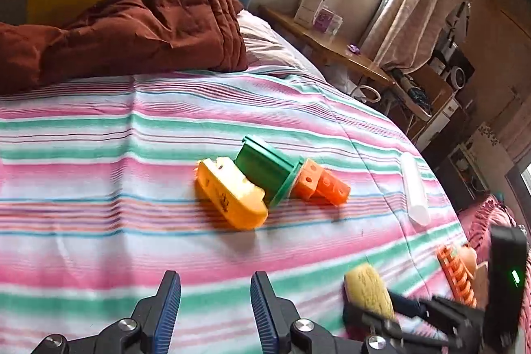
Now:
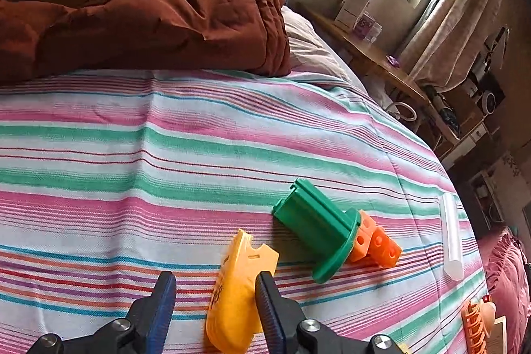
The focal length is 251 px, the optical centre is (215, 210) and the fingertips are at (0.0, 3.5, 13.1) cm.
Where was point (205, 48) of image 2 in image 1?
[172, 54]
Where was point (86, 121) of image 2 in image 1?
[86, 114]
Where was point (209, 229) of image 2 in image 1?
[186, 176]
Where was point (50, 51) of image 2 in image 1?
[51, 64]
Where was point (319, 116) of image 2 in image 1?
[273, 98]
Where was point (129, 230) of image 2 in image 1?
[126, 178]
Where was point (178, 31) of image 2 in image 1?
[151, 42]
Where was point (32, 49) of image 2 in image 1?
[37, 63]
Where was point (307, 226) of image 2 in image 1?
[258, 168]
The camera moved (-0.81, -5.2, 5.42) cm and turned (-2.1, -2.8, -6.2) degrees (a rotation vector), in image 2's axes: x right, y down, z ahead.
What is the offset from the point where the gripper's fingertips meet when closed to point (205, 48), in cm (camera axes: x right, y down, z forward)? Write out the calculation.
Same point in image 1: (172, 54)
Lens distortion: too large to triangulate
Depth by eye ≈ 22.5 cm
Right of the camera ≈ -1.0 cm
Down from the camera ≈ -17.1 cm
From the fingertips = (right, down, depth) - fingertips = (-1.0, -17.1, 22.5) - (0.0, 3.5, 13.1) = (-1.0, -20.6, 9.4) cm
If I closed now, would that point be between the fingertips? no
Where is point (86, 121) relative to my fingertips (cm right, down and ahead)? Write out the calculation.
Same point in image 1: (86, 114)
Lens distortion: too large to triangulate
Depth by eye ≈ 17.4 cm
Right of the camera ≈ -10.4 cm
Down from the camera ≈ -7.2 cm
From the fingertips = (right, down, depth) - fingertips = (-10.4, -7.2, 17.4) - (0.0, 3.5, 13.1) = (-10.4, -10.7, 4.3) cm
If I closed now, would that point be between the fingertips? no
